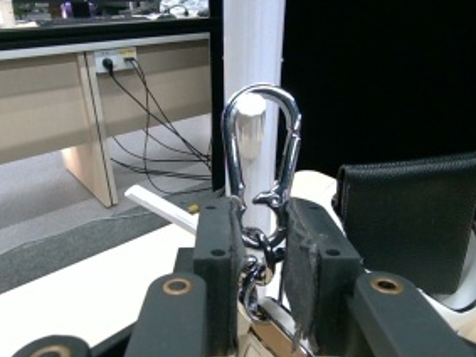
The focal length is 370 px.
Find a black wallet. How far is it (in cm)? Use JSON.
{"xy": [404, 202], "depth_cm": 24.0}
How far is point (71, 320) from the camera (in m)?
0.304
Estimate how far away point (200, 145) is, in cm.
200.0
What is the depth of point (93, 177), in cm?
170.3
